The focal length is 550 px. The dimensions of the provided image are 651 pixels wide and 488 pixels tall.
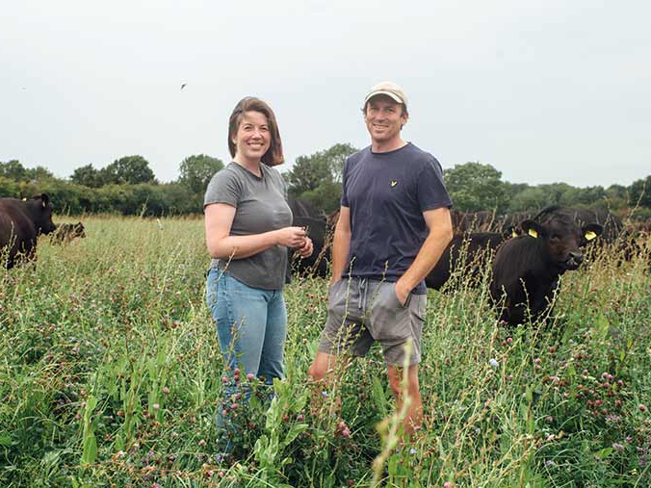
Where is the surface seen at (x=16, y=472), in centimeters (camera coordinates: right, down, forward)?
(-158, 117, 276)

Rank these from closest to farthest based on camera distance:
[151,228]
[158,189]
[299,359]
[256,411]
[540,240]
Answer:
[256,411] < [299,359] < [540,240] < [151,228] < [158,189]

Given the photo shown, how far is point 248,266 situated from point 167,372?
0.73 metres

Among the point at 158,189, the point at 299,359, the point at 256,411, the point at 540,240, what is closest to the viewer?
the point at 256,411

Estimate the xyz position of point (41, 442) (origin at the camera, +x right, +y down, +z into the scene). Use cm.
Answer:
(-159, 111, 301)

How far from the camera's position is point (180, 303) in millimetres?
6027

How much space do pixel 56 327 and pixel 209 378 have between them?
1.31 metres

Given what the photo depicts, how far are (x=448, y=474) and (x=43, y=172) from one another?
4442 cm

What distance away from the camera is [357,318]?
314cm

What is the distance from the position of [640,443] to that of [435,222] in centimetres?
181

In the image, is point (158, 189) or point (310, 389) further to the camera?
point (158, 189)

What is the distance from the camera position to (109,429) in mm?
3138

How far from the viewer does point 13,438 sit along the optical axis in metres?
2.94

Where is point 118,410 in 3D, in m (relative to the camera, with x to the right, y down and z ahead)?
(-1.17, 0.94, 3.06)

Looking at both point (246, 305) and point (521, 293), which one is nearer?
point (246, 305)

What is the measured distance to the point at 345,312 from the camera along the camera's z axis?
3146 millimetres

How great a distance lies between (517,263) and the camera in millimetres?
5724

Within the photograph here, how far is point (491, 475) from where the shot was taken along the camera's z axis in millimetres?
2251

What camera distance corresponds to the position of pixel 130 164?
5242cm

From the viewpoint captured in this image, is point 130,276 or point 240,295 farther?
point 130,276

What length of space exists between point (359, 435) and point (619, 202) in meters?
31.3

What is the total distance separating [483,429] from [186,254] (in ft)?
21.4

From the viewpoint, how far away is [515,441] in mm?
1917
